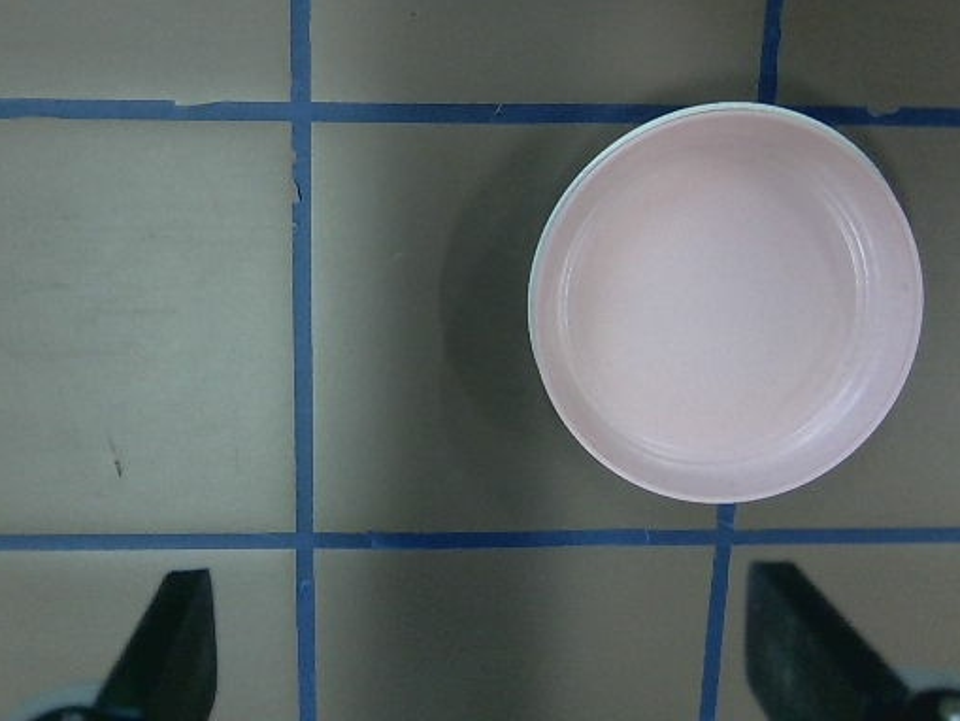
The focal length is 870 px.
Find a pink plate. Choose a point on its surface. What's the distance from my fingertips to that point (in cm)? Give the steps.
Where the fingertips would meet: at (474, 585), depth: about 16.0 cm
Pink plate: at (727, 291), depth: about 47.0 cm
Ahead = object depth - fingertip depth = 47.0 - 16.0 = 31.0 cm
Right of the fingertips: about 16.0 cm
Down from the fingertips: about -4.7 cm
Total distance = sqrt(ahead^2 + right^2 + down^2) = sqrt(31.0^2 + 16.0^2 + (-4.7)^2) = 35.2 cm
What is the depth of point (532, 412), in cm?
49.0
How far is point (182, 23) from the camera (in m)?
0.443
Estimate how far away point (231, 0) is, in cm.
44.1
